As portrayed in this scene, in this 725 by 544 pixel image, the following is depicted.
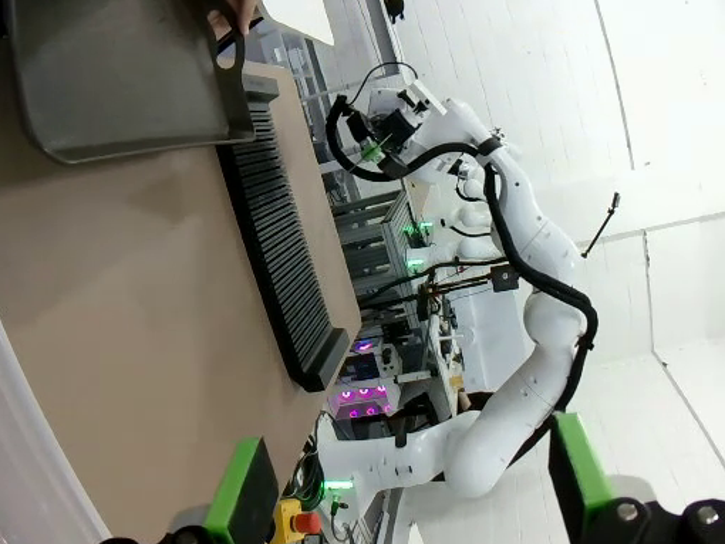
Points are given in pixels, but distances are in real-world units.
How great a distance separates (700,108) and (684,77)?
30.2 cm

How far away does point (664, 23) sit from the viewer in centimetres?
336.8

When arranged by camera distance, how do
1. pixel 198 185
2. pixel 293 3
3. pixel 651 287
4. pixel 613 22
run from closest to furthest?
pixel 198 185, pixel 293 3, pixel 613 22, pixel 651 287

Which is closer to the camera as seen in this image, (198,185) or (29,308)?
(29,308)

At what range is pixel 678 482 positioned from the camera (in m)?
2.850

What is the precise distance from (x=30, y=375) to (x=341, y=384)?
2.776 metres

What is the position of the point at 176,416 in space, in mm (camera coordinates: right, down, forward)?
(-188, 143, 481)

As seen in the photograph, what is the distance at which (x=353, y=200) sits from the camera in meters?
3.206

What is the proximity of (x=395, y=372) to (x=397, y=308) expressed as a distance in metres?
0.469

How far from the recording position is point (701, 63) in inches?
133.93

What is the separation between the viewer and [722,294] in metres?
4.039

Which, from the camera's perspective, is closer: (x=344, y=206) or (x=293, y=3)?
(x=293, y=3)

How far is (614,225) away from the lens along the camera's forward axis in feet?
13.281

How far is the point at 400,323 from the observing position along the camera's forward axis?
2727 mm

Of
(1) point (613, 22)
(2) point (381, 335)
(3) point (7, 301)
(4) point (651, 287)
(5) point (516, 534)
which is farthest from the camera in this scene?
(4) point (651, 287)

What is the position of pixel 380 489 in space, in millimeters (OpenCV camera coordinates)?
(33, 455, 1015)

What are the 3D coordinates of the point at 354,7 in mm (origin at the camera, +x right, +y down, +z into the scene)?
(-82, -1985, 3531)

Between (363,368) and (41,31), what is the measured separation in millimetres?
2739

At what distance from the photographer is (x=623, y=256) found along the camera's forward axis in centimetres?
412.6

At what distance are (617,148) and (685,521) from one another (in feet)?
14.417

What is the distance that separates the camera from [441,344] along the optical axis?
277.8cm

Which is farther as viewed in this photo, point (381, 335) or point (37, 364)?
point (381, 335)

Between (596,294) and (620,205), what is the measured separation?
84.2 centimetres
